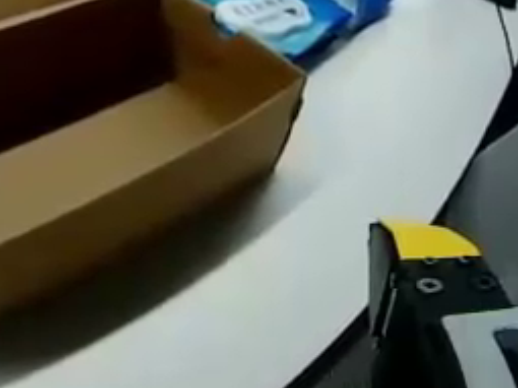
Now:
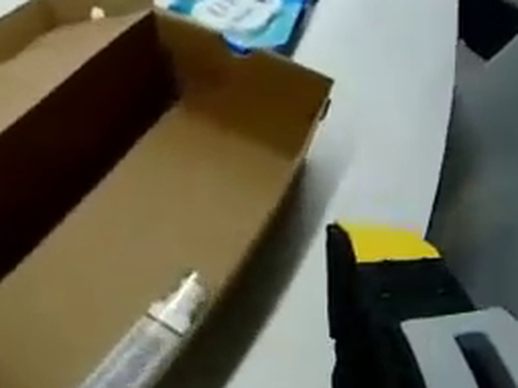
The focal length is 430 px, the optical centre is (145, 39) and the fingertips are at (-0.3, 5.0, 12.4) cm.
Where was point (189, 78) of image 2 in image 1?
[187, 60]
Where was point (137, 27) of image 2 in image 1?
out of view
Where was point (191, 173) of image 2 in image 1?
[146, 131]
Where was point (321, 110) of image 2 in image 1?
[292, 108]
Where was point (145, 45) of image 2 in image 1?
[148, 16]
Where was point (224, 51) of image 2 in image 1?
[212, 30]
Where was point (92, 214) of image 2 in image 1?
[49, 147]
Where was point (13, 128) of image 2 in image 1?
out of view
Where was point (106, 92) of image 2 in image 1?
[95, 42]
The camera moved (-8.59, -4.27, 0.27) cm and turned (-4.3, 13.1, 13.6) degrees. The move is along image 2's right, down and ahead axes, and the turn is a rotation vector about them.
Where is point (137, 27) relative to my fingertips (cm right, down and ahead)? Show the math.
Same point in image 1: out of view, so can't triangulate
Estimated depth: about 32.8 cm
Right of the camera = (x - centre x) * depth / focal length = (137 - 145) * 32.8 / 430 = -0.6 cm
Down from the camera = (y - centre y) * depth / focal length = (27 - 39) * 32.8 / 430 = -0.9 cm
From the fingertips = (right, down, depth) - fingertips = (-0.6, -0.9, 32.8) - (-0.3, 5.0, 12.4) = (-0.3, -5.9, 20.4) cm
If I closed now, would that point be between the fingertips? no
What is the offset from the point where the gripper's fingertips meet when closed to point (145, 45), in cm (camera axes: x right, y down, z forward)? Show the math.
Same point in image 1: (148, 16)
Lens distortion: small
Corrected for the turn = (148, 16) rotated by (4.3, -13.1, -13.6) degrees = (39, -6)
Shift in x = 39 - 145 = -106 px
Pixels from centre = 39 - 145 = -106 px
Depth = (focal length * move right - pixels from centre * move ahead) / shift = (430 * (-8.59) - (-106) * 0.27) / (-106) = (-3693.7 - (-28.62)) / (-106) = -3665.08 / (-106) = 34.6 cm
Right of the camera = (x - centre x) * depth / focal length = (145 - 145) * 34.6 / 430 = 0.0 cm
Down from the camera = (y - centre y) * depth / focal length = (45 - 39) * 34.6 / 430 = 0.5 cm
From the fingertips = (right, down, depth) - fingertips = (0.0, 0.5, 34.6) - (-0.3, 5.0, 12.4) = (0.3, -4.5, 22.2) cm
If I closed now, would that point be between the fingertips? no
